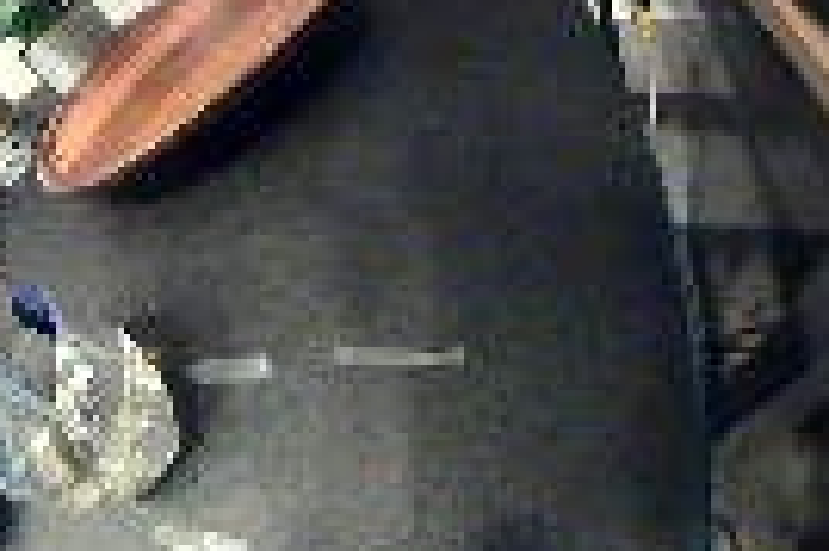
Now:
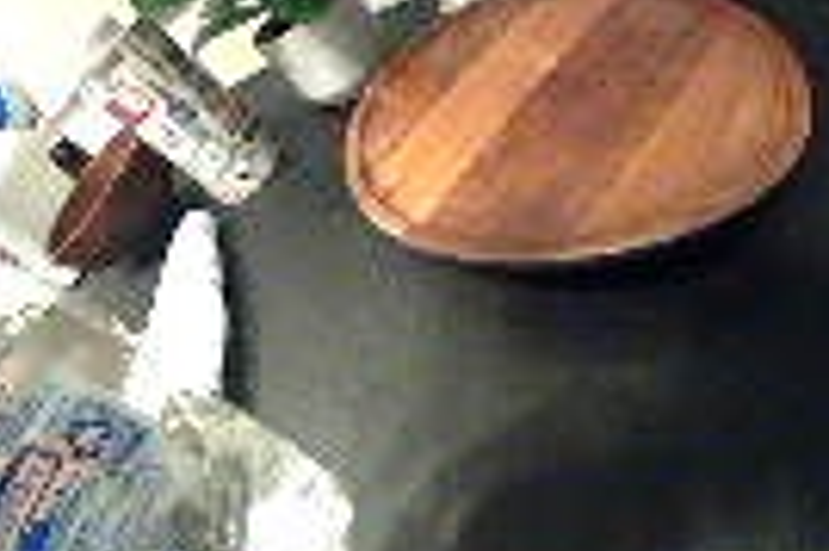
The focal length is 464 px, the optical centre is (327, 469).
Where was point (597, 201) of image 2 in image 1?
[157, 116]
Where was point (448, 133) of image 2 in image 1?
[104, 102]
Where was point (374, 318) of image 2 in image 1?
[58, 247]
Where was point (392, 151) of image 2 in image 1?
[70, 127]
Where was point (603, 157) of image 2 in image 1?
[174, 87]
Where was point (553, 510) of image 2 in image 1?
hidden
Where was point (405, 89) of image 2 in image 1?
[100, 74]
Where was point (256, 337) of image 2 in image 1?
[0, 280]
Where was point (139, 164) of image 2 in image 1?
out of view
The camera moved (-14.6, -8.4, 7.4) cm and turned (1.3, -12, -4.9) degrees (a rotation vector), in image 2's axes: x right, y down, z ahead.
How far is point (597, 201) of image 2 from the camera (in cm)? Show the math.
Match in image 1: (157, 116)
Lens distortion: too large to triangulate
Estimated depth: about 15.9 cm
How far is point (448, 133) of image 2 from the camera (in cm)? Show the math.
Match in image 1: (104, 102)
Lens distortion: too large to triangulate
Estimated depth: about 21.5 cm
